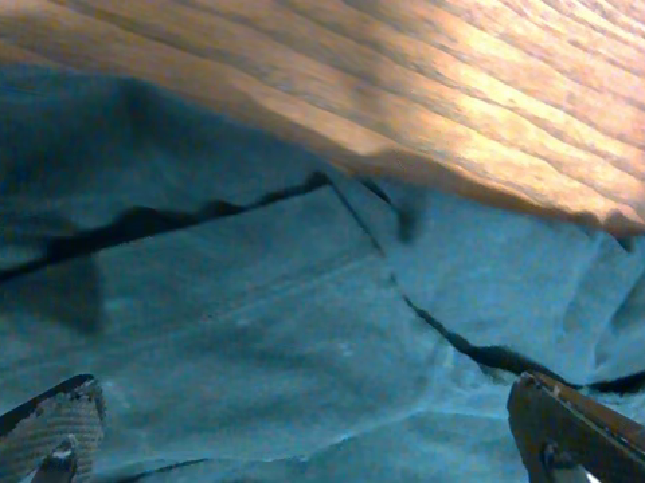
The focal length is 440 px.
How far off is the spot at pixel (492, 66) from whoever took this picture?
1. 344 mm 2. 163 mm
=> 2
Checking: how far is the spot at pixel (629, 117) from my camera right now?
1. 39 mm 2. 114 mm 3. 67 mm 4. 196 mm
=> 4
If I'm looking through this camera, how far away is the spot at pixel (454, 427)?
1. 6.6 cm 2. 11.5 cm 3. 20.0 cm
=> 3
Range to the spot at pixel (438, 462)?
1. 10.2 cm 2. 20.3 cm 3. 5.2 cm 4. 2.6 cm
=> 2
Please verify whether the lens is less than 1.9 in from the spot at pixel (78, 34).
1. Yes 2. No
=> 2
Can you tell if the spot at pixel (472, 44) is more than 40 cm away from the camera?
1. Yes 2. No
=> 2
